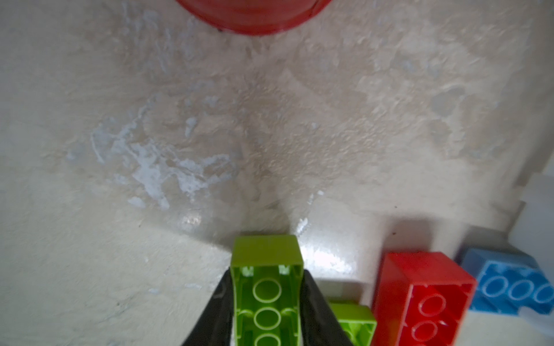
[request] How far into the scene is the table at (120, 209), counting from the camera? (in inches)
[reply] 3.9 inches
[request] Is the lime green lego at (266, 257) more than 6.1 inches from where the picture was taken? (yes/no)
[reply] no
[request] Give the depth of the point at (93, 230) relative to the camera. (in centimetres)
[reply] 10.1 centimetres
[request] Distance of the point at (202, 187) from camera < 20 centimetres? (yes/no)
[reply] yes
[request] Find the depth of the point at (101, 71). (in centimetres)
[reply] 8.1 centimetres
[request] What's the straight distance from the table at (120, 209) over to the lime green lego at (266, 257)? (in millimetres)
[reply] 77 millimetres
